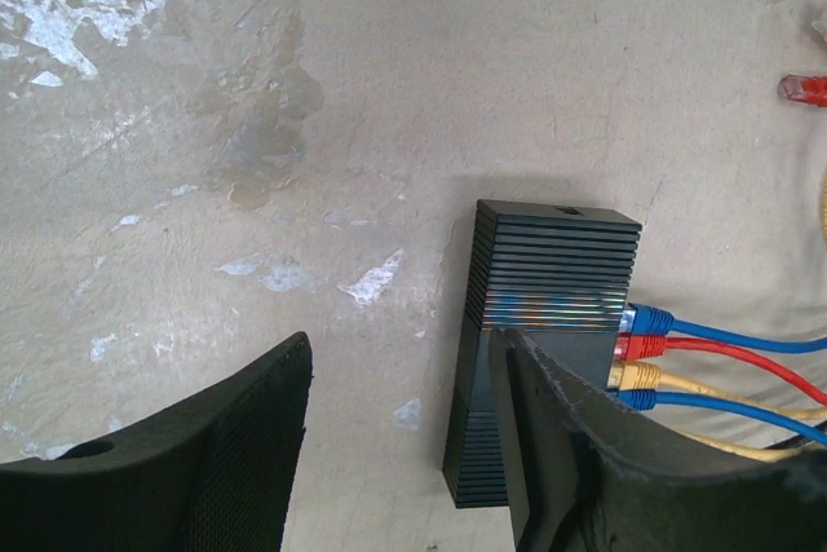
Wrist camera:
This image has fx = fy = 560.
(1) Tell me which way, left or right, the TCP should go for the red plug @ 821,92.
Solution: right
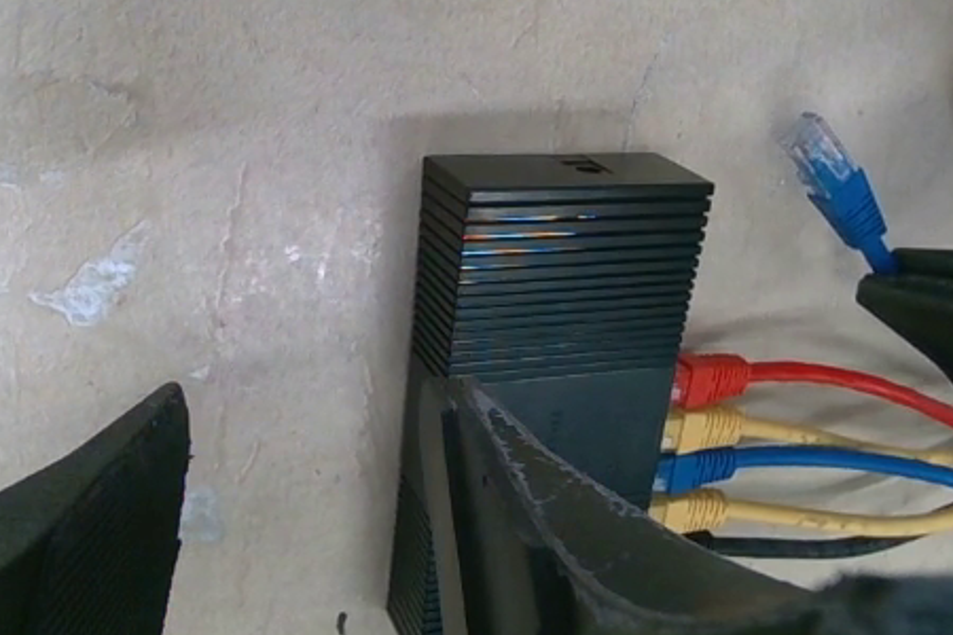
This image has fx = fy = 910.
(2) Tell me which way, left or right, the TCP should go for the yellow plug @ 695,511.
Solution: right
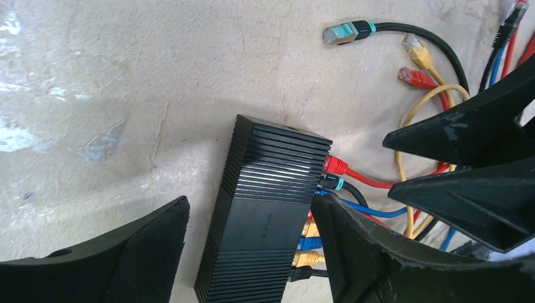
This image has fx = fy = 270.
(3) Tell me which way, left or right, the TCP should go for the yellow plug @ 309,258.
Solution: right
